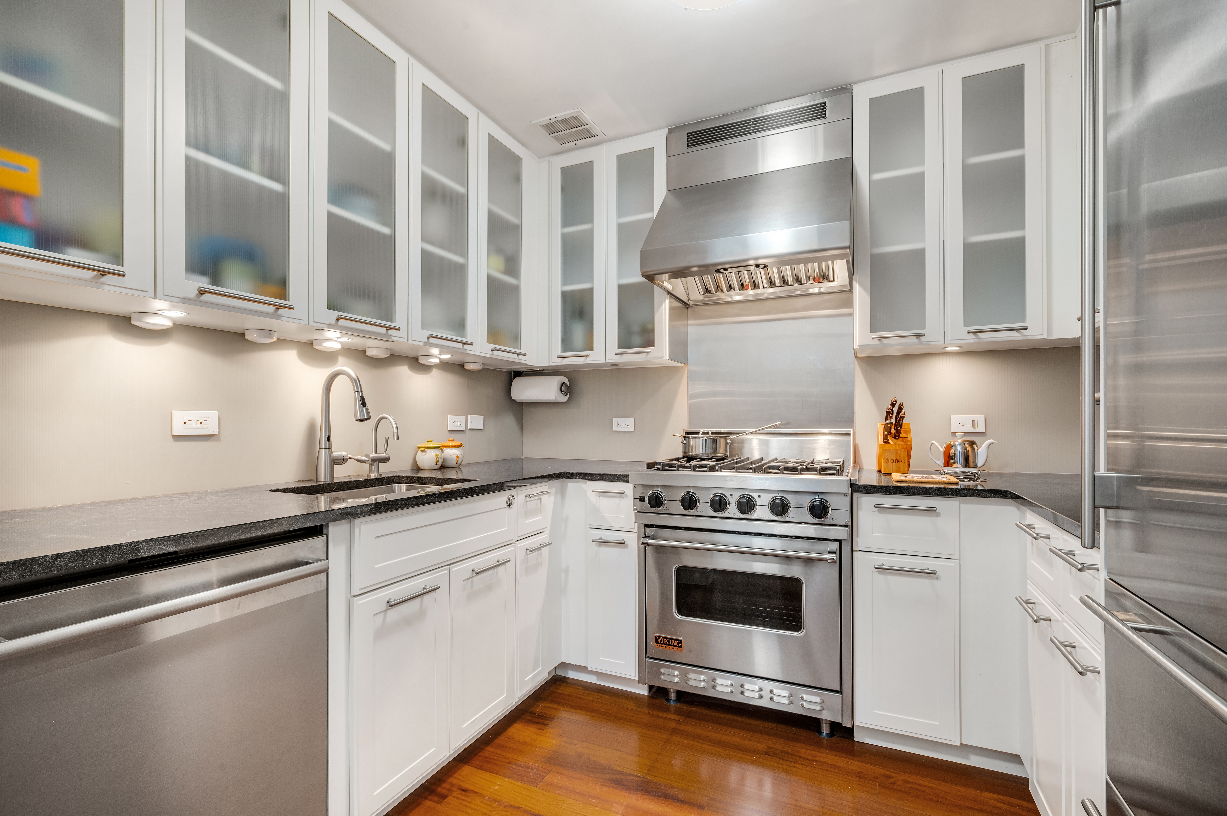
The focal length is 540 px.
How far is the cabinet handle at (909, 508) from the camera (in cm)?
175.0
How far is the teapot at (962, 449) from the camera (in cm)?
206.5
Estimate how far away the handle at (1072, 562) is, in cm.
111.9
